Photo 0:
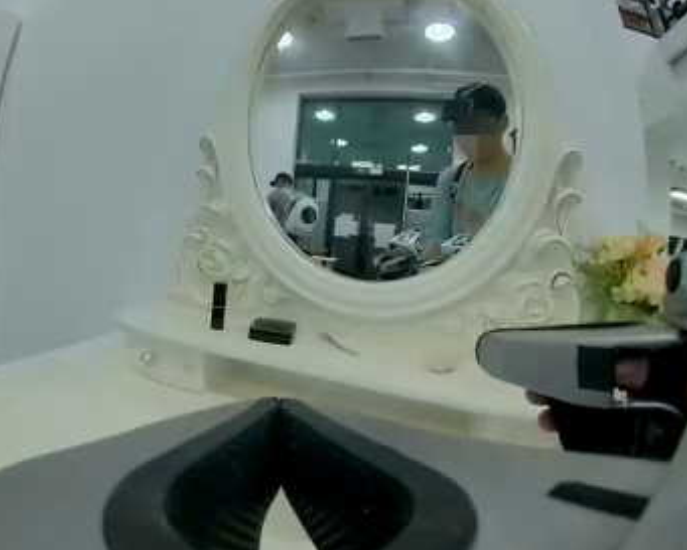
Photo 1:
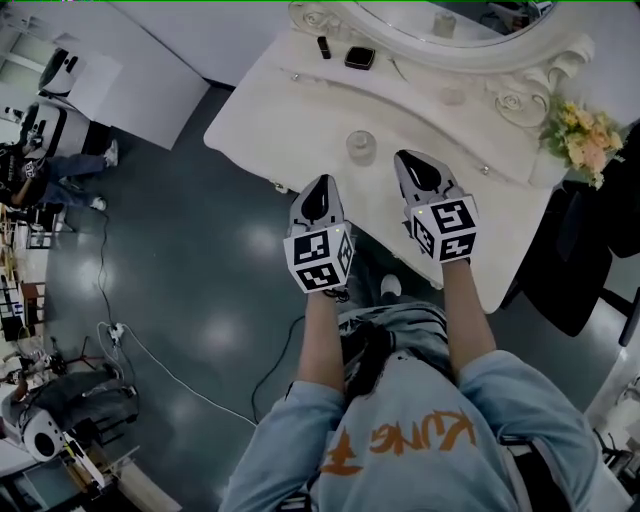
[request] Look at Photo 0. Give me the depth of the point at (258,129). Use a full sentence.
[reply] The z-distance from the camera to the point at (258,129) is 48.9 cm.
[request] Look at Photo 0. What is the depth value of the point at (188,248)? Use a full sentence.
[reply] The estimated depth of the point at (188,248) from the camera is 49.1 cm.
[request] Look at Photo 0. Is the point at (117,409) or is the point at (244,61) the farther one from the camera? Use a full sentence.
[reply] Looking at the point at (117,409) and the point at (244,61), the one further back is the point at (244,61).
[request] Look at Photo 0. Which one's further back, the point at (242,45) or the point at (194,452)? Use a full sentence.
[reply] Seen from the camera, of the point at (242,45) and the point at (194,452) the further one is the point at (242,45).
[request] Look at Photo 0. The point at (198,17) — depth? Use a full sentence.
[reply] The camera is separated from the point at (198,17) by 48.0 cm.
